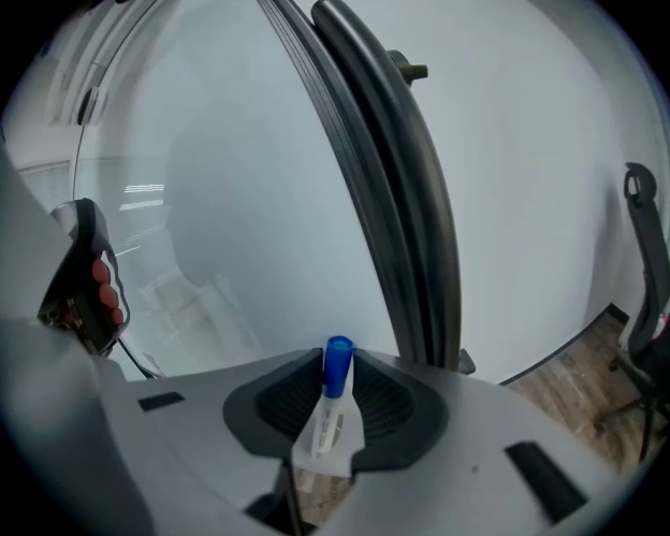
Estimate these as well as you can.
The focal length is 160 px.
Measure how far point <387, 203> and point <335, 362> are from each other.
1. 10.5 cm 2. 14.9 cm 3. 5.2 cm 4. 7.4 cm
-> 1. 10.5 cm
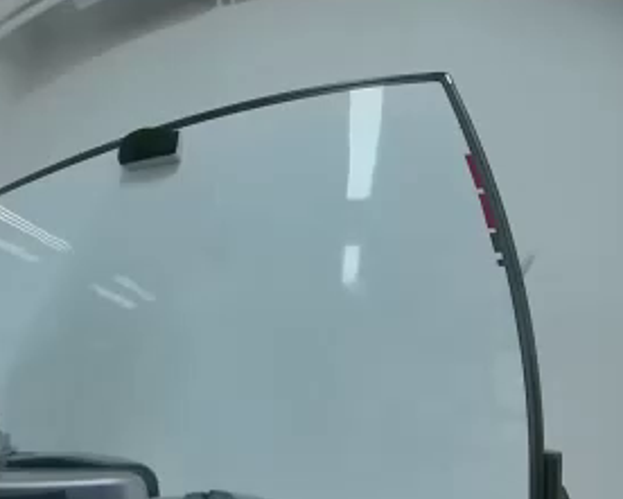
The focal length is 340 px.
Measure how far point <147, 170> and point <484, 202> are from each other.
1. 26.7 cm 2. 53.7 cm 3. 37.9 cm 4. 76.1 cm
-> 2. 53.7 cm
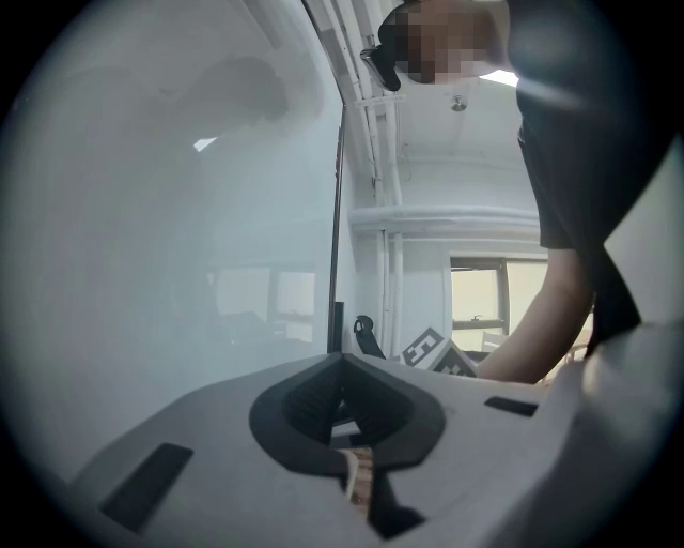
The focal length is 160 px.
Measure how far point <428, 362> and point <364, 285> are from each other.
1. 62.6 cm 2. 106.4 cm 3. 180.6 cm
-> 3. 180.6 cm
